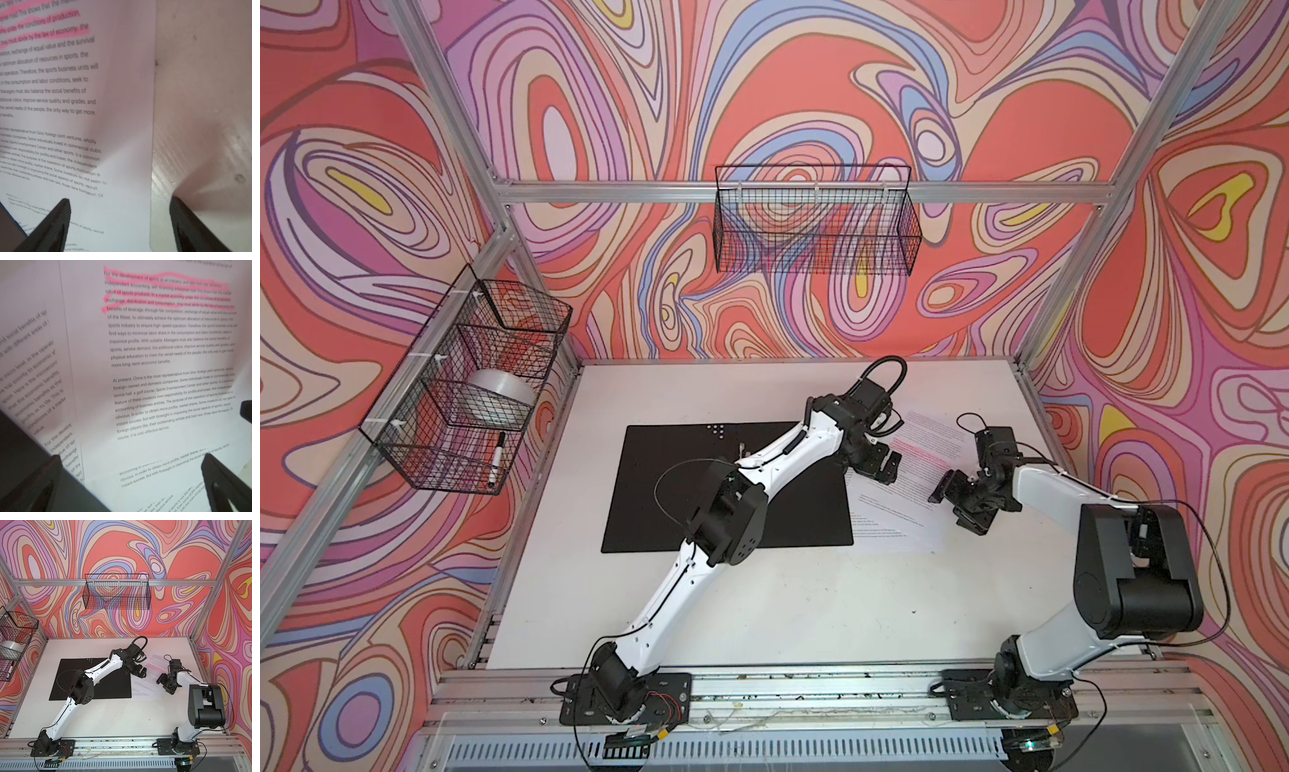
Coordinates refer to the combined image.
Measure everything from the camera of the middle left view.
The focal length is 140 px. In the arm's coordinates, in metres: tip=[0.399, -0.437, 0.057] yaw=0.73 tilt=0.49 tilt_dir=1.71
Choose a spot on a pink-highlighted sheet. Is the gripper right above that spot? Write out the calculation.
Pink-highlighted sheet: pixel (166, 292)
Spot straight below the gripper: (115, 439)
Offset right in the image ≈ 0.050 m
Offset up in the image ≈ 0.129 m
Image right, in the arm's axes = (cos(yaw), sin(yaw)) = (cos(0.73), sin(0.73)) = (0.745, 0.667)
Image up, in the arm's axes = (-sin(yaw), cos(yaw)) = (-0.667, 0.745)
Move = offset right × image right + offset up × image up = 0.050 × (0.745, 0.667) + 0.129 × (-0.667, 0.745) = (-0.049, 0.129) m
New position = tip + move = (0.399, -0.437) + (-0.049, 0.129) = (0.350, -0.308) m
Length of the move = √((-0.049)² + 0.129²) = 0.138 m
Lined up (within 0.02 m)? 0.138 ≥ 0.02, so no
